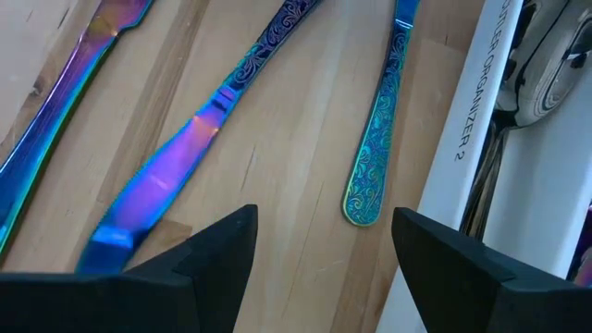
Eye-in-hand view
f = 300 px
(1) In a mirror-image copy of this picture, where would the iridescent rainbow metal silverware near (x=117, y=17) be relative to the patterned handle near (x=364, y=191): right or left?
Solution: Right
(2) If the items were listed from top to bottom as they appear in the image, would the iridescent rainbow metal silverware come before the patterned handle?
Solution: Yes
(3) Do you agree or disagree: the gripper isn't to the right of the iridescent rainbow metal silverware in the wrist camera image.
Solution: Disagree
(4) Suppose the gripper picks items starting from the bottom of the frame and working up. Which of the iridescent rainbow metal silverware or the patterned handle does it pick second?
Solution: The iridescent rainbow metal silverware
